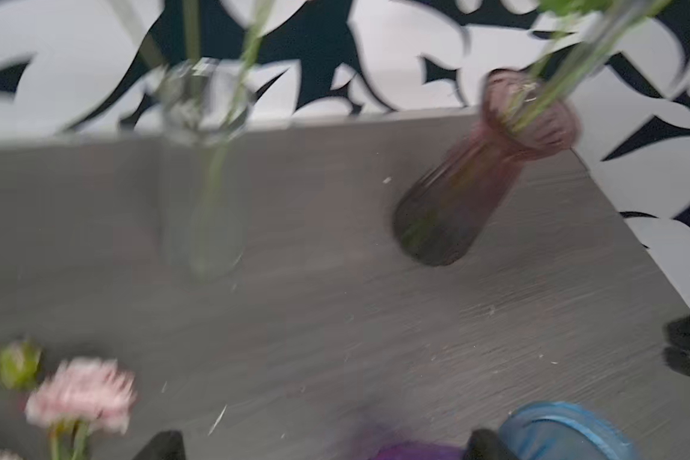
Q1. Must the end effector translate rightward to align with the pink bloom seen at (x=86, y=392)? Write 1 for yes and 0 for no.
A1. 0

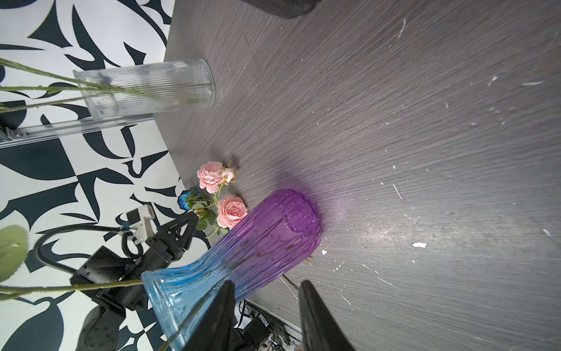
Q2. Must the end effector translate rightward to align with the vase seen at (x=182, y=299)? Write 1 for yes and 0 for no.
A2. 0

